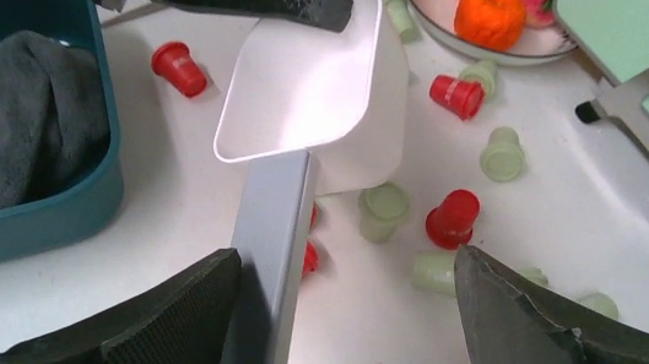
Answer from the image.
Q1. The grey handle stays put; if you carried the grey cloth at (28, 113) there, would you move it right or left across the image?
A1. right

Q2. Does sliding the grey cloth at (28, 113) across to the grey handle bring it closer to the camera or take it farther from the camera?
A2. closer

